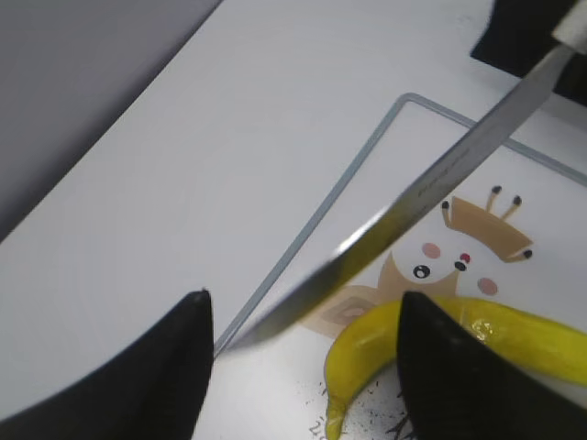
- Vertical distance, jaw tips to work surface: 8.3 inches.
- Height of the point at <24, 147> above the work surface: 1.6 inches.
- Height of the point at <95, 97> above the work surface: 1.0 inches.
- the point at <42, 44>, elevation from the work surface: 3.6 inches.
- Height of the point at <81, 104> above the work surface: 1.2 inches.
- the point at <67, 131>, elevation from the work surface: 0.8 inches.
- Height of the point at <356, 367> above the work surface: 1.2 inches.
